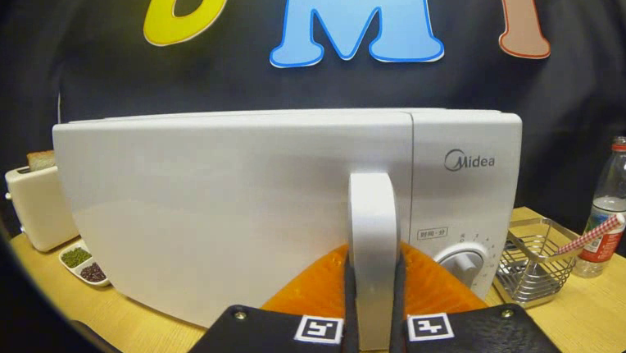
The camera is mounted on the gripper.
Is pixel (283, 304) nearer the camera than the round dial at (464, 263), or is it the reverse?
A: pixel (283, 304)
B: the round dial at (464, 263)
A
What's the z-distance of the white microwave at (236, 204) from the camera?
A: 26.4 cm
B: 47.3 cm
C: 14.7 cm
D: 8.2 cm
C
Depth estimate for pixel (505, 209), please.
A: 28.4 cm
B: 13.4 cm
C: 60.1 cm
B
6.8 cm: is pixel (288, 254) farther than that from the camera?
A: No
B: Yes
B
